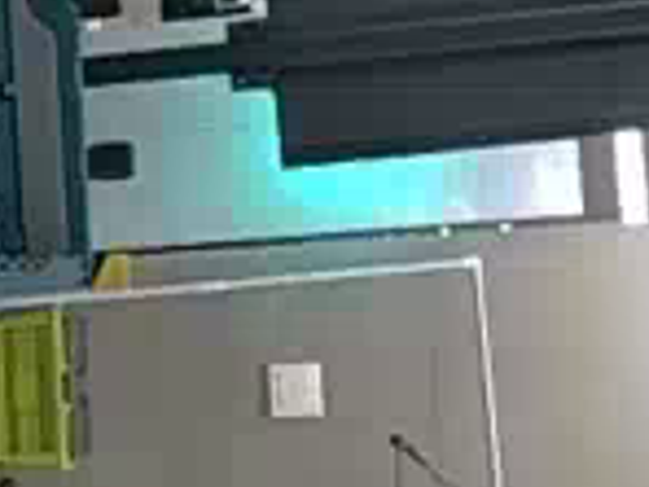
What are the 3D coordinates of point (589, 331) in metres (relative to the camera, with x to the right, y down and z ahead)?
(0.590, 0.199, 2.265)

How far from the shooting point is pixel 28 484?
2.223 metres

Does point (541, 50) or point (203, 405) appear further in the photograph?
point (203, 405)

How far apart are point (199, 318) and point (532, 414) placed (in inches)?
31.28

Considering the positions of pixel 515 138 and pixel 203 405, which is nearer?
pixel 515 138

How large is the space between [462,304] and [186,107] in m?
0.813

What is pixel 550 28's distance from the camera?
5.044ft

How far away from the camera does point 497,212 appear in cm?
233.1

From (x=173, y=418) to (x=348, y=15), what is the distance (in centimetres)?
112.3

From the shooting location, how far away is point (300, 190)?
2.307 meters

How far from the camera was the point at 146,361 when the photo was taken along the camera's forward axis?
2.250m

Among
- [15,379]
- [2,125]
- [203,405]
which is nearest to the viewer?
[2,125]

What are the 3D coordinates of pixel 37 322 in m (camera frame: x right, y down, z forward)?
(-0.605, 0.166, 1.939)

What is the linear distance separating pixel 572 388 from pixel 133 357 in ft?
3.323

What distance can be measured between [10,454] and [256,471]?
0.591 metres

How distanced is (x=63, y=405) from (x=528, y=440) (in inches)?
41.32

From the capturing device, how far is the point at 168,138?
2.314m

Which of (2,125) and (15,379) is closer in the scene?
(2,125)

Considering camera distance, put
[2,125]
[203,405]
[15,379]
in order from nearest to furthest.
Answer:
[2,125] < [15,379] < [203,405]

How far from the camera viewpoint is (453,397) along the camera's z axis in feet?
7.459

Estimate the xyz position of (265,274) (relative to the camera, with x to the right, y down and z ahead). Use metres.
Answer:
(-0.149, 0.073, 2.269)

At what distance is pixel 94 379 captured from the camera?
2.245m

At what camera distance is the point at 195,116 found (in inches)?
91.36
